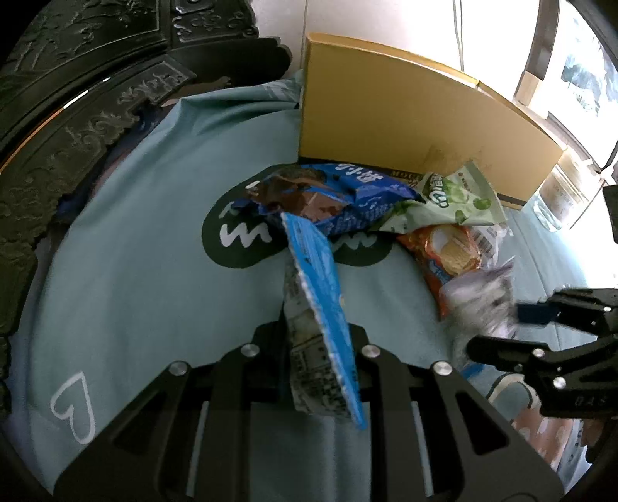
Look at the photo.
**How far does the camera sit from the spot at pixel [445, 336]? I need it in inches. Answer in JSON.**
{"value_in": 5.1}

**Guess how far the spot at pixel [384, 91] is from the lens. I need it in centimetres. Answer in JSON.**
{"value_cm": 14.2}

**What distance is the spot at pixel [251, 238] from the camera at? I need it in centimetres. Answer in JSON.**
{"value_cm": 16.3}

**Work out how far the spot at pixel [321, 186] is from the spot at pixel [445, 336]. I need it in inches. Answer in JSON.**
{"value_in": 5.0}

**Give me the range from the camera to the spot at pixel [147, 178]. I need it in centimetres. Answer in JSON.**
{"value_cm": 18.6}

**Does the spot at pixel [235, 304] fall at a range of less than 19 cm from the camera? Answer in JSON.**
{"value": true}

